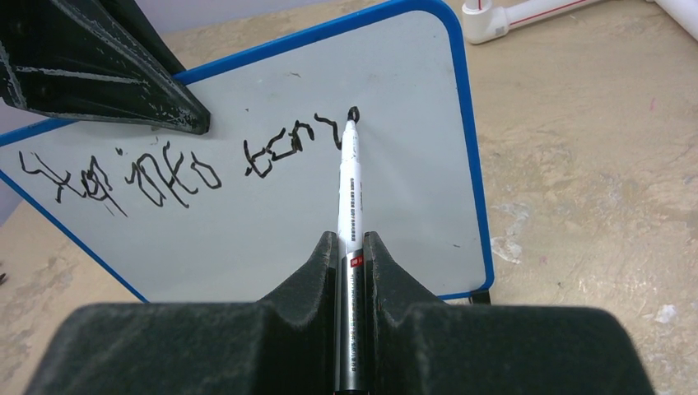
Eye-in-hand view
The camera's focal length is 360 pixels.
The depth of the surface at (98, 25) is 6.0 inches.
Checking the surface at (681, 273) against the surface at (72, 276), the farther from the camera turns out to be the surface at (72, 276).
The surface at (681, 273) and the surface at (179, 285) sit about 14.7 inches from each other.
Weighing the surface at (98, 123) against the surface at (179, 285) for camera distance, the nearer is the surface at (98, 123).
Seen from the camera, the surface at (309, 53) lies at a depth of 6.4 inches.
